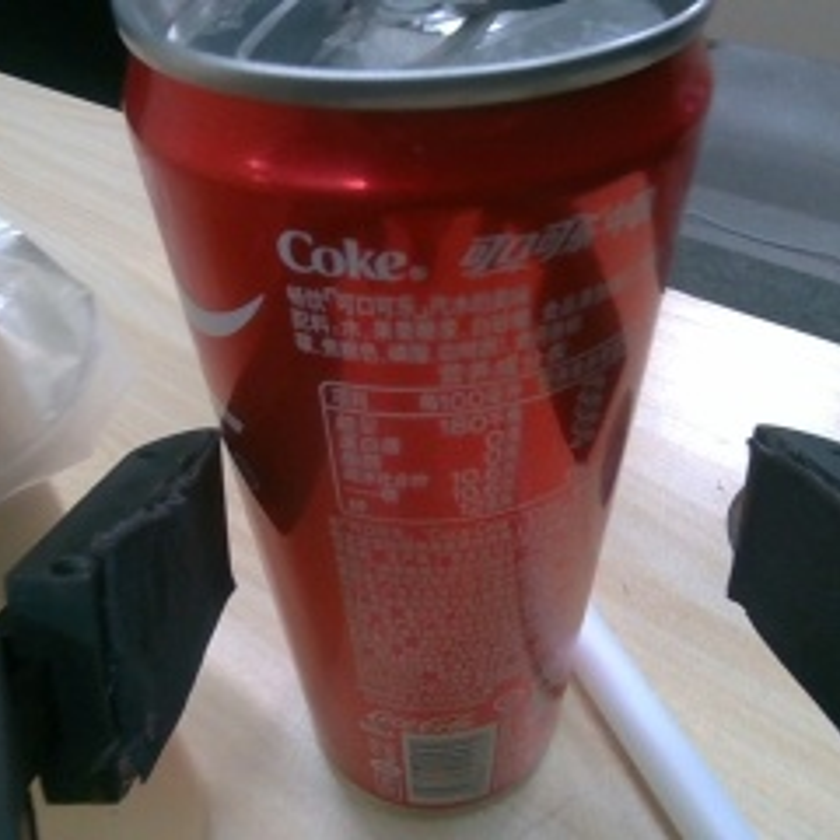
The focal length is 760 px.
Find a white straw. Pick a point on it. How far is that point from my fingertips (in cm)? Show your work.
Where the fingertips would meet: pixel (472, 464), depth ≈ 11.2 cm
White straw: pixel (687, 792), depth ≈ 15.5 cm
Ahead = object depth - fingertip depth = 15.5 - 11.2 = 4.3 cm
Right of the fingertips ≈ 4.8 cm
Down from the fingertips ≈ 7.0 cm
Distance = √(ahead² + right² + down²) = √(4.3² + 4.8² + 7.0²) = 9.5 cm
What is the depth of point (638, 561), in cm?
19.6
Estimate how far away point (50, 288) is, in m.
0.116
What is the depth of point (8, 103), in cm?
40.9
